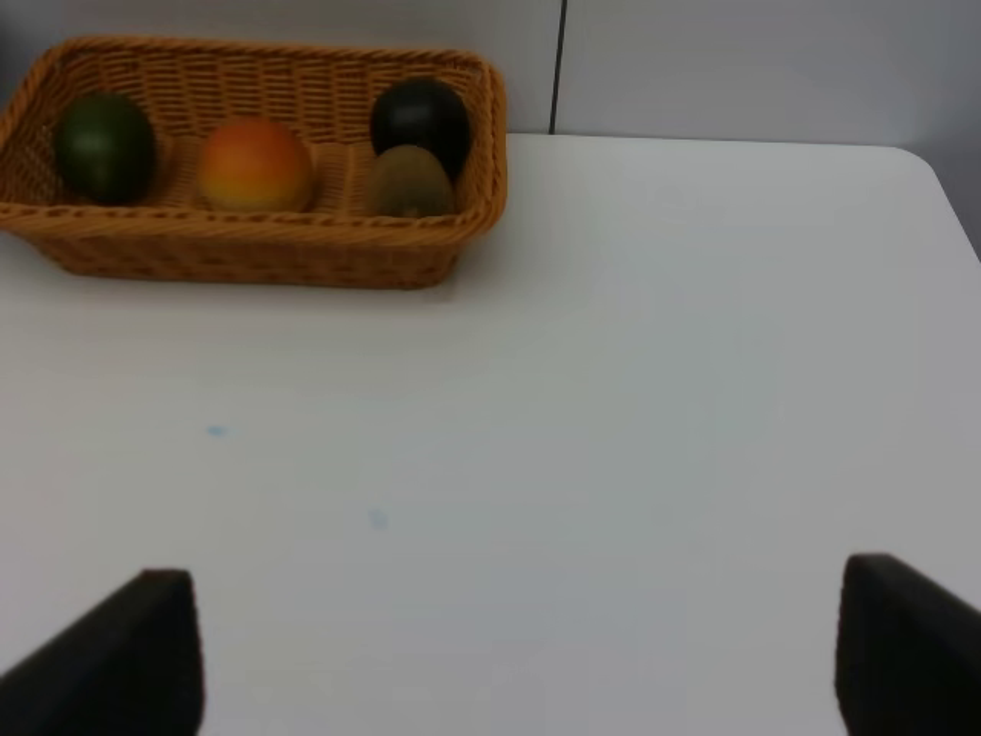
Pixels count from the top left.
the orange-tan basket at pixel (244, 246) sideways distance from gripper: Left by 125 millimeters.
the orange-tan basket at pixel (244, 246) camera depth: 462 millimeters.
